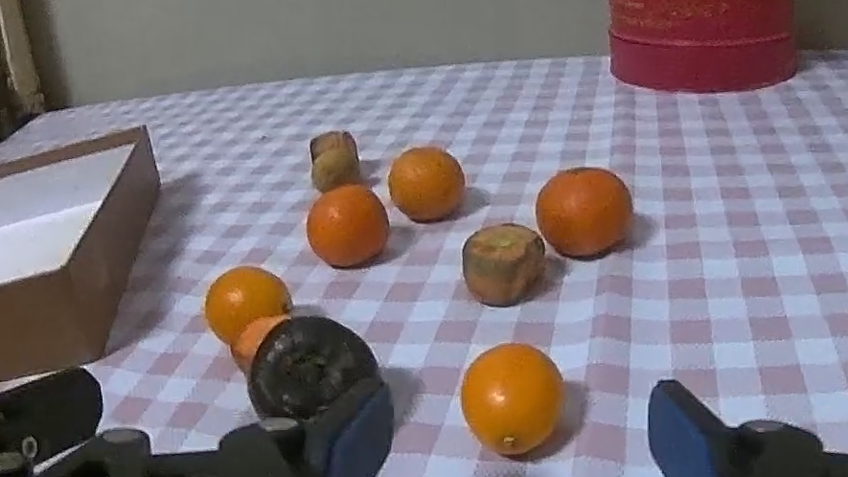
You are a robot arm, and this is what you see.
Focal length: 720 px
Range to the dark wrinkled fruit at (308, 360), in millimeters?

209 mm or so.

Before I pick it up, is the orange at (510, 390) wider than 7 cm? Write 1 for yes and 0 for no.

0

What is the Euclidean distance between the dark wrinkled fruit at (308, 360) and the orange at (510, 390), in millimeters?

Just about 63 mm.

